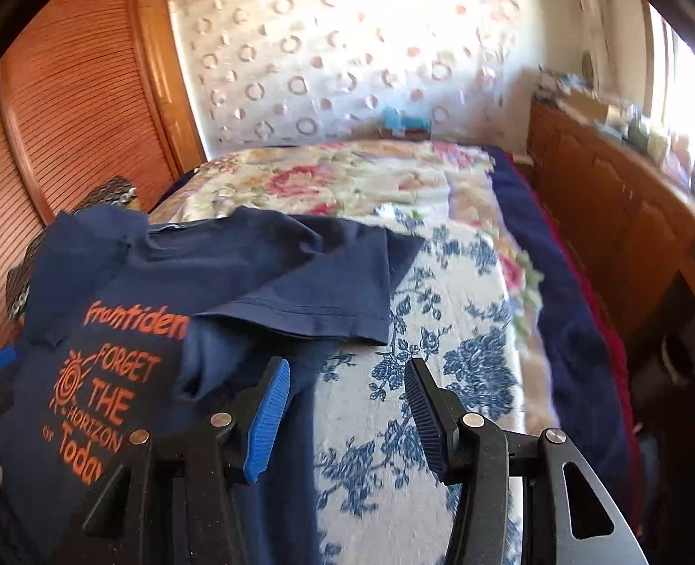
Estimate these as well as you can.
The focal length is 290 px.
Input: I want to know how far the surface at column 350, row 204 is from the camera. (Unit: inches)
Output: 33.4
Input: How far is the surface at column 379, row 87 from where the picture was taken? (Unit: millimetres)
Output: 1697
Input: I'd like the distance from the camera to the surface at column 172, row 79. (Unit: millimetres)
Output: 1532
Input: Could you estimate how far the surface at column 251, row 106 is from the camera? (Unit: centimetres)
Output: 183.0
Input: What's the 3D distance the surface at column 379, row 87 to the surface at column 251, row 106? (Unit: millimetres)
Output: 909
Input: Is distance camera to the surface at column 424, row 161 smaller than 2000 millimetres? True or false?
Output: True
